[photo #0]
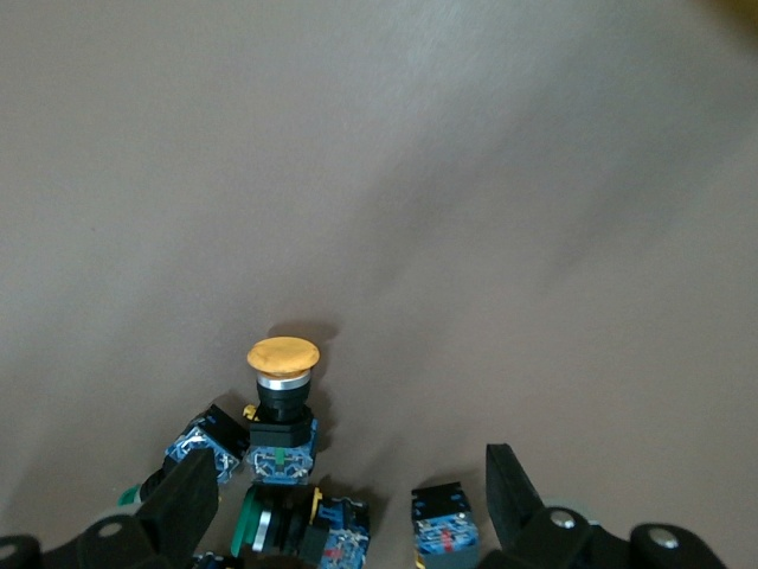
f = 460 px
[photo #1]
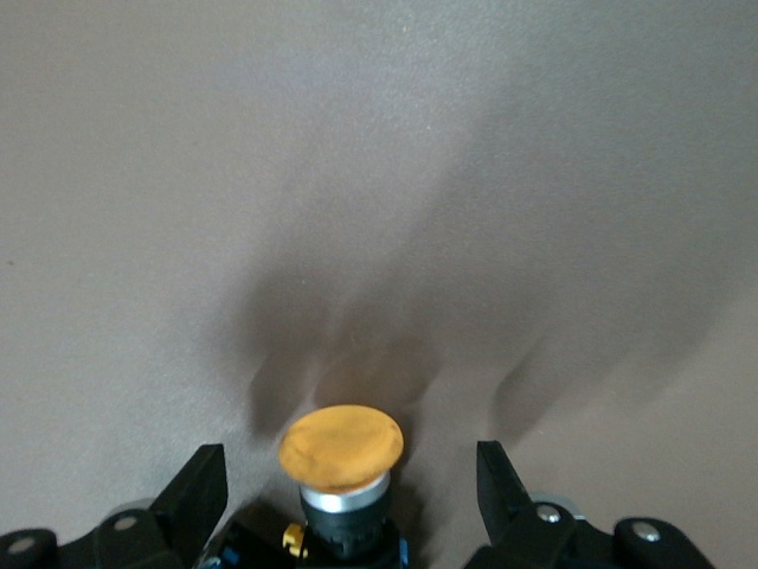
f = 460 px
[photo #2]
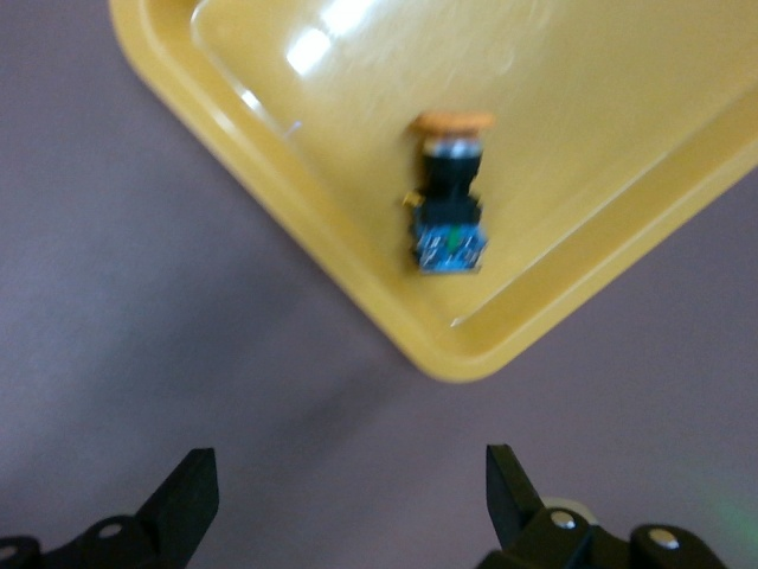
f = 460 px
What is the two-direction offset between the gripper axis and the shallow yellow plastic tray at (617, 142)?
right: 5.8 inches, up: 5.1 inches
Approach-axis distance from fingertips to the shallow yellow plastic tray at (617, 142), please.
about 4.4 inches
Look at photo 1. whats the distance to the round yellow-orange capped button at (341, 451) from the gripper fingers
about 1.2 inches
